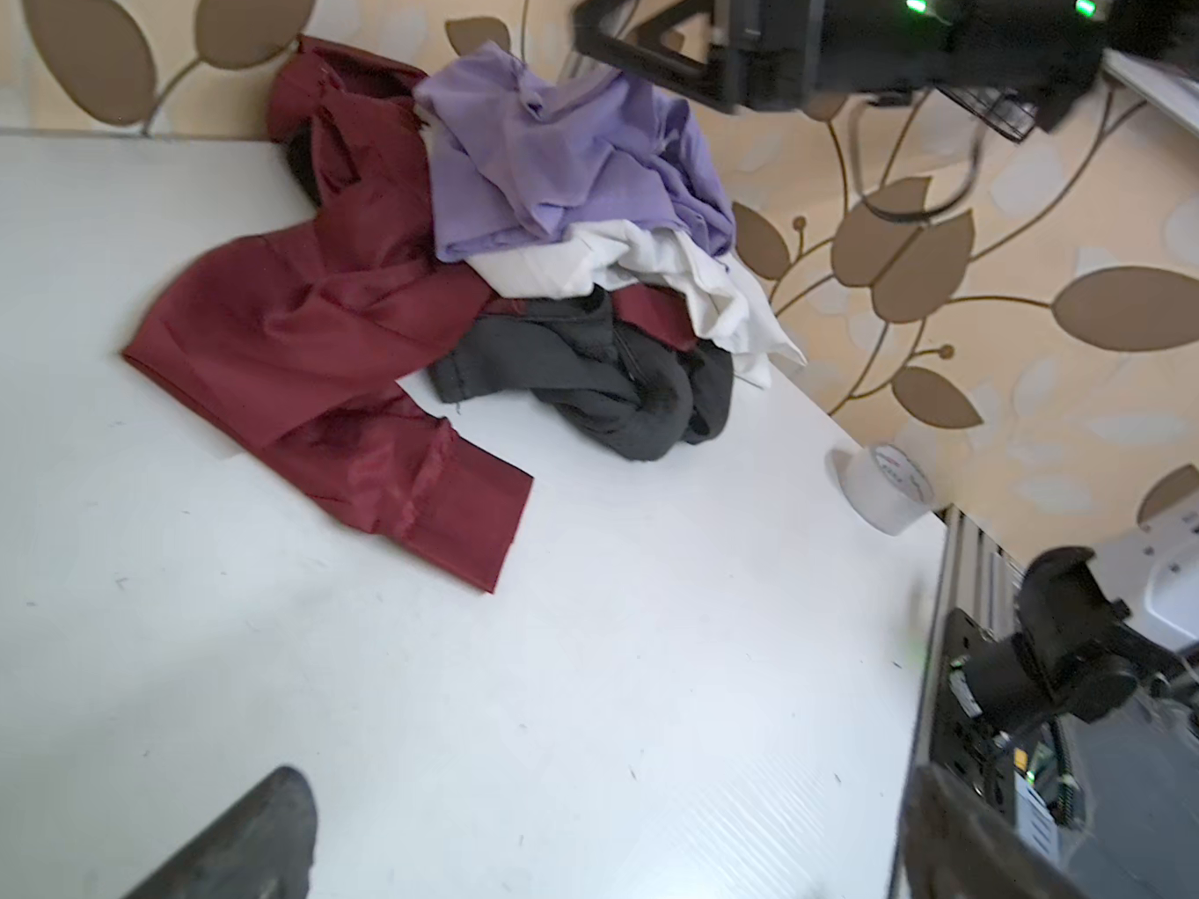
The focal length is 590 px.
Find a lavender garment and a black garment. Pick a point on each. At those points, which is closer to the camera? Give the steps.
Lavender garment: at (544, 159), depth ≈ 41.3 cm
Black garment: at (639, 393), depth ≈ 49.1 cm
Comparison: 41.3 < 49.1
Closer: lavender garment
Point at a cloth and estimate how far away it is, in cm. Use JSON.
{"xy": [281, 339], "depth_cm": 36.8}
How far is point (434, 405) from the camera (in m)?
0.42
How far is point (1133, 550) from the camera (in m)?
0.41
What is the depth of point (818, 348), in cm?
77.8
